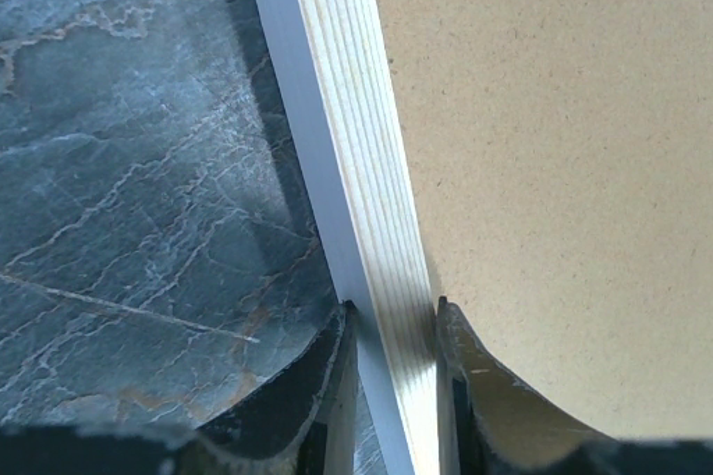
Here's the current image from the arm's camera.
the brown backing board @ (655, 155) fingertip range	11 cm
